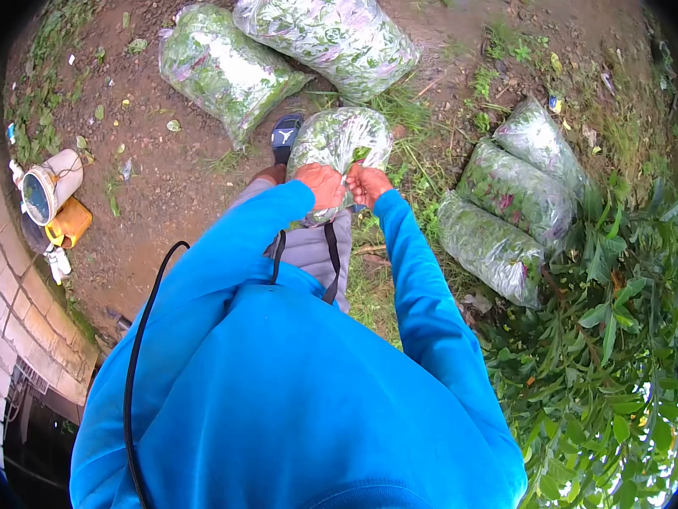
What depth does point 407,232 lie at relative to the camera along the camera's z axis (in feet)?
1.425

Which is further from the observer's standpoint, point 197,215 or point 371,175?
point 197,215

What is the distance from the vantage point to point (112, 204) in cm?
100.7

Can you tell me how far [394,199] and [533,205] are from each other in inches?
31.36

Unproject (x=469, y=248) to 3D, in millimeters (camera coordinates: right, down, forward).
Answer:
(584, -33, 1061)

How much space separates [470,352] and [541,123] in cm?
110.4

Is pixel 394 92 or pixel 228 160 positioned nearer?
pixel 394 92

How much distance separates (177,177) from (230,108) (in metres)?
0.534

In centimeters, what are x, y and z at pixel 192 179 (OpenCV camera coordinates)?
(-69.0, -35.9, 105.1)

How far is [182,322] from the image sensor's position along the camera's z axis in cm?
19.3

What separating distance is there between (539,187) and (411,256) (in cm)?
85.0

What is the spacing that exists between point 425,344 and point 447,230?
94.9cm

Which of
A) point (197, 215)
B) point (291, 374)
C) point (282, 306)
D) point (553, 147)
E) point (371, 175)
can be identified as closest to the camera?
point (291, 374)

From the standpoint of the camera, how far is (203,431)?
0.122 metres

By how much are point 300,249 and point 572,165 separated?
1347mm

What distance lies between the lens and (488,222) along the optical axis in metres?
1.009

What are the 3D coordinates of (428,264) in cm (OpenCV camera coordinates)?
(14.5, 1.5, 40.3)

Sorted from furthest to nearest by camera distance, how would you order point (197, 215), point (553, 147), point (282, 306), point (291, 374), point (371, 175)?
point (197, 215) → point (553, 147) → point (371, 175) → point (282, 306) → point (291, 374)

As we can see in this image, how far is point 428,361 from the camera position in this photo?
1.026 ft

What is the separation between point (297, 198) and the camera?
426mm

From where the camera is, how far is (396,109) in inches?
36.02

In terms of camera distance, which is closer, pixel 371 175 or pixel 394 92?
pixel 371 175

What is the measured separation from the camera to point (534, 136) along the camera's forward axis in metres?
0.803
